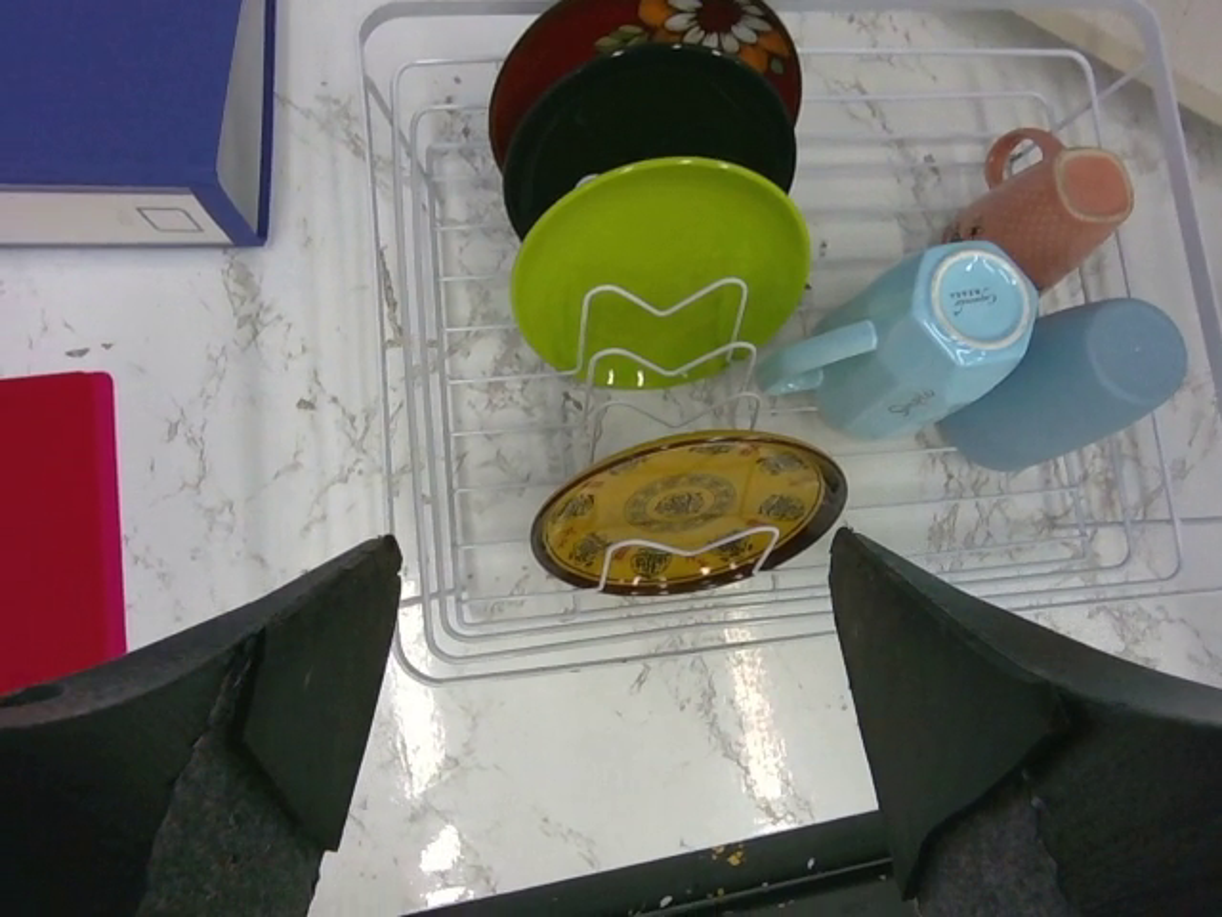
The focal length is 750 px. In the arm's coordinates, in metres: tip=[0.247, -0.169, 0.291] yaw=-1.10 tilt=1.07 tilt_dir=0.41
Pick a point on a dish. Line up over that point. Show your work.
Dish: at (680, 491)
Spot straight below the gripper: (561, 585)
Error right in the picture ≈ 0.053 m
Error up in the picture ≈ 0.043 m
Picture right, in the arm's axes = (cos(yaw), sin(yaw)) = (cos(-1.10), sin(-1.10)) = (0.454, -0.891)
Picture up, in the arm's axes = (-sin(yaw), cos(yaw)) = (0.891, 0.454)
Move = error right × picture right + error up × picture up = 0.053 × (0.454, -0.891) + 0.043 × (0.891, 0.454) = (0.062, -0.028) m
Goal = tip + move = (0.247, -0.169) + (0.062, -0.028) = (0.309, -0.197) m
Length of the move = √(0.062² + (-0.028)²) = 0.068 m
Lined up already (within 0.02 m)? 0.068 ≥ 0.02, so no
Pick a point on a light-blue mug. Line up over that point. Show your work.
Light-blue mug: at (936, 333)
Spot straight below the gripper: (561, 585)
Error right in the picture ≈ 0.155 m
Error up in the picture ≈ 0.105 m
Picture right, in the arm's axes = (cos(yaw), sin(yaw)) = (cos(-1.10), sin(-1.10)) = (0.454, -0.891)
Picture up, in the arm's axes = (-sin(yaw), cos(yaw)) = (0.891, 0.454)
Move = error right × picture right + error up × picture up = 0.155 × (0.454, -0.891) + 0.105 × (0.891, 0.454) = (0.164, -0.090) m
Goal = tip + move = (0.247, -0.169) + (0.164, -0.090) = (0.411, -0.259) m
Length of the move = √(0.164² + (-0.090)²) = 0.187 m
Lined up already (within 0.02 m)? 0.187 ≥ 0.02, so no
